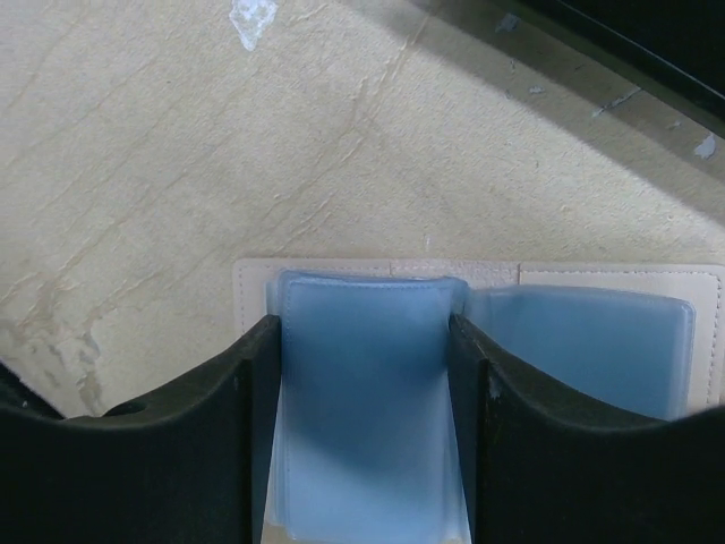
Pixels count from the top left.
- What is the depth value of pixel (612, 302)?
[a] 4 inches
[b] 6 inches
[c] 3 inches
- b
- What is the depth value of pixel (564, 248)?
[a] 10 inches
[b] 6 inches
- b
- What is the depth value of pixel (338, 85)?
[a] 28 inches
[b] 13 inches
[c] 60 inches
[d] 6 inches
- d
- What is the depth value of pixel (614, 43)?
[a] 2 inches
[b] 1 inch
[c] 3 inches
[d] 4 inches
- d
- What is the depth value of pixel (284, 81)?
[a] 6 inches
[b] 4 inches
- a
